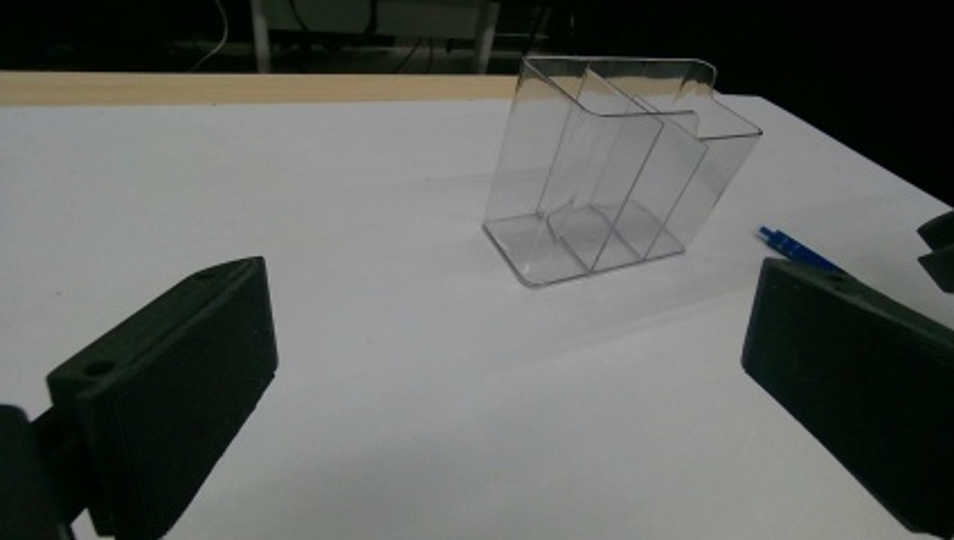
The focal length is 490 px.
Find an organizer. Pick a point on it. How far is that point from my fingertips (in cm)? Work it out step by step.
Where the fingertips would meet: at (520, 279), depth ≈ 11.2 cm
Organizer: at (613, 169), depth ≈ 22.3 cm
Ahead = object depth - fingertip depth = 22.3 - 11.2 = 11.1 cm
Right of the fingertips ≈ 5.2 cm
Down from the fingertips ≈ -4.8 cm
Distance = sqrt(ahead^2 + right^2 + down^2) = sqrt(11.1^2 + 5.2^2 + (-4.8)^2) = 13.2 cm
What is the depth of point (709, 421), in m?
0.225
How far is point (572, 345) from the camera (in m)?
0.242
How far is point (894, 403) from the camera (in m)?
0.066
